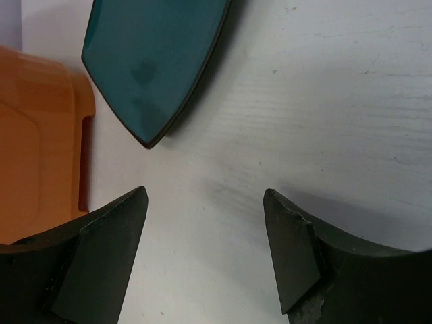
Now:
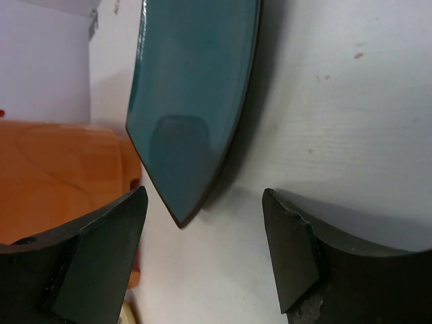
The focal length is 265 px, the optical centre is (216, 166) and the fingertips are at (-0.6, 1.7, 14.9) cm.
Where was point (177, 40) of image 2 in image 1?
out of view
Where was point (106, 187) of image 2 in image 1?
[57, 120]
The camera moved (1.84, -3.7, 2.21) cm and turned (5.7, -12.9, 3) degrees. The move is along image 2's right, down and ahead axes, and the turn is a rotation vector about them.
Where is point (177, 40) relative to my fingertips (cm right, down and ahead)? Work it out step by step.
In image 1: out of view, so can't triangulate
Depth ≈ 20.4 cm
Right of the camera = (x − centre x) × depth ÷ focal length = (177 − 216) × 20.4 ÷ 265 = -3.0 cm
Down from the camera = (y − centre y) × depth ÷ focal length = (40 − 166) × 20.4 ÷ 265 = -9.7 cm
Offset = (right, down, depth) − fingertips = (-3.0, -9.7, 20.4) − (-0.6, 1.7, 14.9) = (-2.4, -11.4, 5.5) cm
Between the fingers? no
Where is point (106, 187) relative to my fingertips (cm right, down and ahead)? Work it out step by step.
In image 1: (57, 120)
Lens distortion: small
Corrected for the turn = (57, 120) rotated by (-5.7, 12.9, -3) degrees = (129, 156)
Disparity in y = 156 − 187 = -31 px
Pixels from centre = 156 − 166 = -10 px
Depth = (focal length × move down − pixels from centre × move ahead) ÷ disparity = (265 × (-3.7) − (-10) × 2.21) ÷ (-31) = (-980.5 − (-22.1)) ÷ (-31) = -958.4 ÷ (-31) = 30.9 cm
Right of the camera ≈ -12.8 cm
Down from the camera ≈ 2.6 cm
Offset = (right, down, depth) − fingertips = (-12.8, 2.6, 30.9) − (-0.6, 1.7, 14.9) = (-12.2, 0.9, 16.0) cm
Between the fingers? no
